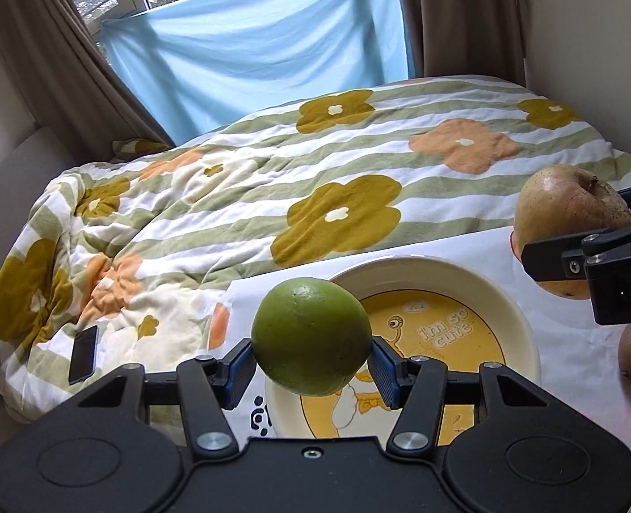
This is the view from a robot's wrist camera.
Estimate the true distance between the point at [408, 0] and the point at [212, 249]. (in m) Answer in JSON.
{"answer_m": 1.25}
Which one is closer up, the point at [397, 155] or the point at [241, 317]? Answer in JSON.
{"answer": "point at [241, 317]"}
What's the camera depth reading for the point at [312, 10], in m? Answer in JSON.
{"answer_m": 1.13}
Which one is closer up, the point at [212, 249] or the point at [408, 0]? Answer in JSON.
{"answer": "point at [212, 249]"}
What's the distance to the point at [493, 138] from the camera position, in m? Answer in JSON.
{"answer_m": 0.76}
